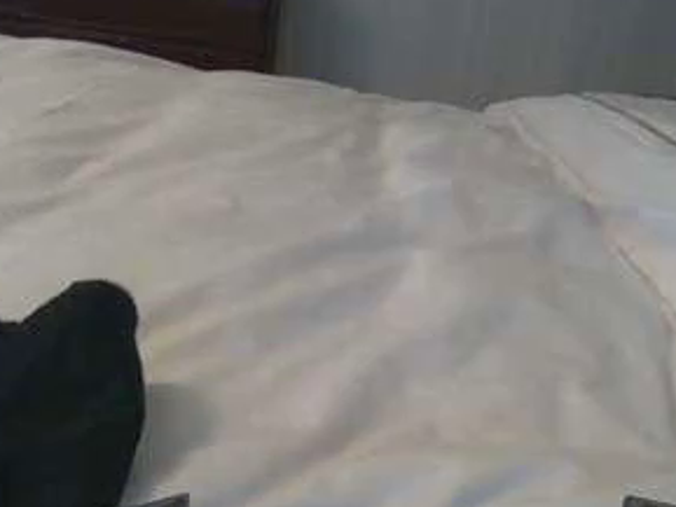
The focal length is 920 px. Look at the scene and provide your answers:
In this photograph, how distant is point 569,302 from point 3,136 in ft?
1.781

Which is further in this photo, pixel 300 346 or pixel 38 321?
pixel 300 346

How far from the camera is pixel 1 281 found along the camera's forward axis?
0.577 meters

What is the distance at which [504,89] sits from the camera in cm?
349.1

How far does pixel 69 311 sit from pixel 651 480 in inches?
11.58

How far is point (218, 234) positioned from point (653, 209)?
1.365 feet

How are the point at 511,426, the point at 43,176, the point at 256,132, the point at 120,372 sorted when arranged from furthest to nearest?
the point at 256,132, the point at 43,176, the point at 511,426, the point at 120,372

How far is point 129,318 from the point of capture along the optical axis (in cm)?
46.0

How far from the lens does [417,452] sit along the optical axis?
46.0 centimetres

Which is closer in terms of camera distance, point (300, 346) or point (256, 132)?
point (300, 346)

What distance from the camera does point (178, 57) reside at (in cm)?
299.8

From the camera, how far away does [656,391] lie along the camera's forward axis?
1.910ft

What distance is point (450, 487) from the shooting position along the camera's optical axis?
42.4cm

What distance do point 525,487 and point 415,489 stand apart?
52 millimetres

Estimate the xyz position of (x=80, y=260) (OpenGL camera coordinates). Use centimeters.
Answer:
(-17.1, -0.5, -61.8)

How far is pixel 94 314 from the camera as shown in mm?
451

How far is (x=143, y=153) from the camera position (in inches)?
36.39

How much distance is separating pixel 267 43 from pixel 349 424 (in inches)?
103.51

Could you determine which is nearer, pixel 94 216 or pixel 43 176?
pixel 94 216

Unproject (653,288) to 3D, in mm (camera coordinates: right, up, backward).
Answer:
(275, -31, -789)

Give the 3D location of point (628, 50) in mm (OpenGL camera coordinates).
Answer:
(1091, 762, -3453)

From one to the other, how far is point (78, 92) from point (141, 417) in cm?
78.0

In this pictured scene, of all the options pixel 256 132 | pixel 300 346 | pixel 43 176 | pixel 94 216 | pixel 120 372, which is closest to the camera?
pixel 120 372
